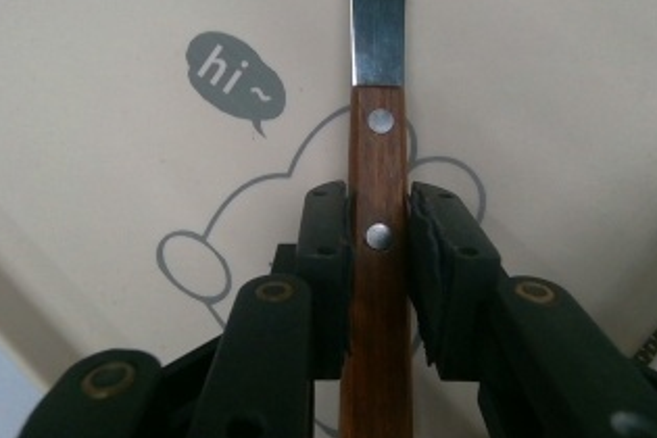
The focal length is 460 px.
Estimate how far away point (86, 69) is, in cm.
12.5
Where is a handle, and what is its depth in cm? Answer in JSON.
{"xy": [378, 274], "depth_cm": 9.1}
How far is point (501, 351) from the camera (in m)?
0.07
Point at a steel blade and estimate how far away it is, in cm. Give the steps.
Position in the image: (378, 23)
Opposite edges: (351, 22), (403, 22)
Apparent size = 403 − 351 = 52 px
Real size ≈ 1.2 cm
Depth = focal length × real size ÷ apparent size = 460 × 1.2 ÷ 52 = 10.6 cm
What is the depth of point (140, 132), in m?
0.12
